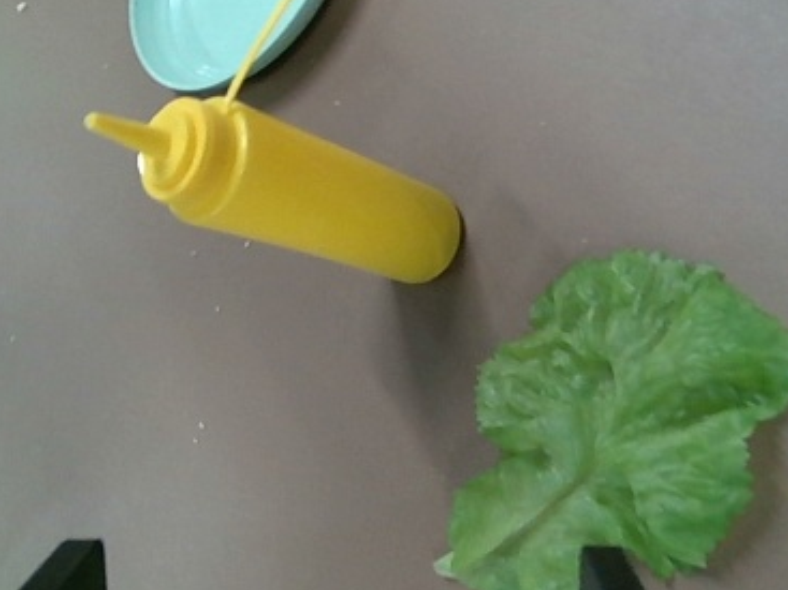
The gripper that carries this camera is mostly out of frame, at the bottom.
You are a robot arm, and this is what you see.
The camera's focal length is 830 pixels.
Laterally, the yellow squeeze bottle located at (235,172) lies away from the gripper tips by two inches left.
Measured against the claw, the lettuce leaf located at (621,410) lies right.
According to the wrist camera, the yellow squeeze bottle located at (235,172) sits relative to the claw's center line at three inches up.
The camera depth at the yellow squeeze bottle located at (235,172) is eleven inches.
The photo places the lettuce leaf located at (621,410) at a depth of twelve inches.
